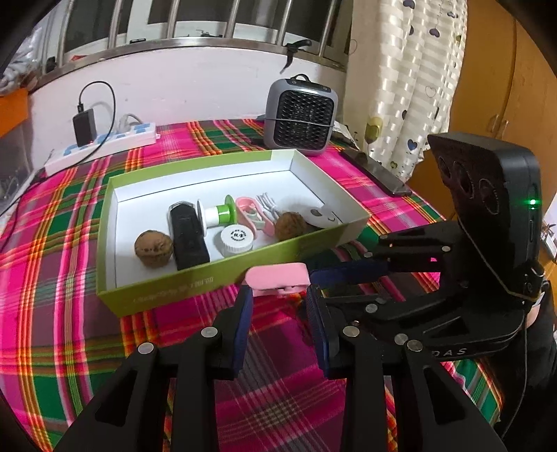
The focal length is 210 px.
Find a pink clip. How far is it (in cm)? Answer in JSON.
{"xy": [281, 278], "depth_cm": 14.8}
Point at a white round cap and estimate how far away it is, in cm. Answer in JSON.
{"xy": [236, 237], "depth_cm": 16.9}
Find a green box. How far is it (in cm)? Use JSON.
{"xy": [143, 187], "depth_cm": 20.3}
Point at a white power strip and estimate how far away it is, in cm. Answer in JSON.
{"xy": [142, 134], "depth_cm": 29.7}
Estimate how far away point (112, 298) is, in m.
0.100
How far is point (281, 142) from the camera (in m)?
0.331
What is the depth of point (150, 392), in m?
0.046
